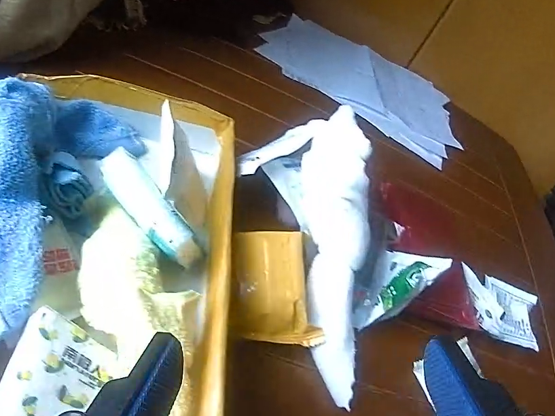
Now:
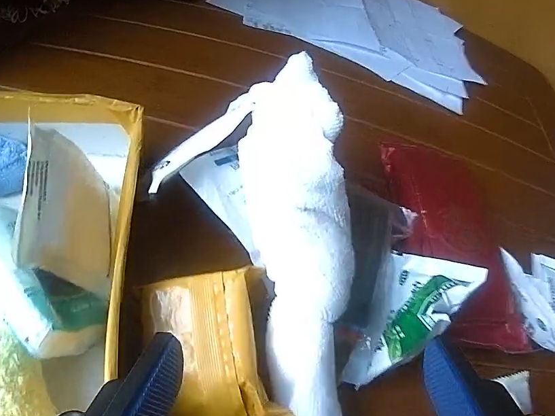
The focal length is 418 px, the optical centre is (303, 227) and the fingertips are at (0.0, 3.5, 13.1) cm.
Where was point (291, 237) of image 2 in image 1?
[335, 216]
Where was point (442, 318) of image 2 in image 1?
[421, 282]
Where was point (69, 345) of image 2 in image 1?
[188, 259]
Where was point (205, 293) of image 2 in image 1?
[276, 242]
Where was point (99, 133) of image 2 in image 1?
[194, 132]
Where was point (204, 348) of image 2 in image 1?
[272, 276]
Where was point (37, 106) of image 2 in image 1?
[157, 100]
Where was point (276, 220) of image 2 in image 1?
[324, 204]
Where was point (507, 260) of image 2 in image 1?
[466, 271]
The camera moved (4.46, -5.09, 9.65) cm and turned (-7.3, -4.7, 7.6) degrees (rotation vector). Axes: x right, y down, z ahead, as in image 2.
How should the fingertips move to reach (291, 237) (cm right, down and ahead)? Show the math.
In image 1: (335, 216)
Lens distortion: small
Corrected for the turn = (335, 216) rotated by (7.3, 4.7, -7.6) degrees = (365, 155)
Disparity in y = 155 - 237 = -82 px
Pixels from centre = 155 - 227 = -72 px
Depth = (focal length * move down - pixels from centre * move ahead) / disparity = (418 * (-5.09) - (-72) * 9.65) / (-82) = (-2127.62 - (-694.8)) / (-82) = -1432.82 / (-82) = 17.5 cm
Right of the camera = (x - centre x) * depth / focal length = (291 - 303) * 17.5 / 418 = -0.5 cm
Down from the camera = (y - centre y) * depth / focal length = (237 - 227) * 17.5 / 418 = 0.4 cm
From the fingertips = (right, down, depth) - fingertips = (-0.5, 0.4, 17.5) - (0.0, 3.5, 13.1) = (-0.5, -3.1, 4.4) cm
If I closed now, would that point be between the fingertips? no
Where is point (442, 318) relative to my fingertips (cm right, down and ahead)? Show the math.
In image 1: (421, 282)
Lens distortion: small
Corrected for the turn = (421, 282) rotated by (7.3, 4.7, -7.6) degrees = (461, 211)
Disparity in y = 211 - 318 = -107 px
Pixels from centre = 211 - 227 = -16 px
Depth = (focal length * move down - pixels from centre * move ahead) / disparity = (418 * (-5.09) - (-16) * 9.65) / (-107) = (-2127.62 - (-154.4)) / (-107) = -1973.22 / (-107) = 18.4 cm
Right of the camera ≈ 6.5 cm
Down from the camera ≈ 4.2 cm
From the fingertips = (right, down, depth) - fingertips = (6.5, 4.2, 18.4) - (0.0, 3.5, 13.1) = (6.5, 0.7, 5.3) cm
If I closed now, would that point be between the fingertips? no
